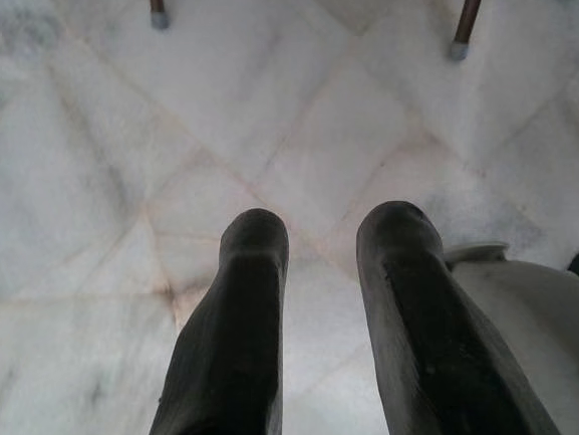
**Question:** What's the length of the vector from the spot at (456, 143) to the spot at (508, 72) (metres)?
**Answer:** 0.119 m

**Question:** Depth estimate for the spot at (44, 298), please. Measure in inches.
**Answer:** 24.9 in

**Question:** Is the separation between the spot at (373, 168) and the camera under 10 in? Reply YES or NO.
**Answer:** NO

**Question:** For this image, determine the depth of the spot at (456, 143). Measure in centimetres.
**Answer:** 56.2 cm

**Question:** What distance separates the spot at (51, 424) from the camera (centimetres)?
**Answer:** 63.4 cm

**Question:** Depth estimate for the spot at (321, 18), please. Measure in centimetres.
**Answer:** 57.0 cm

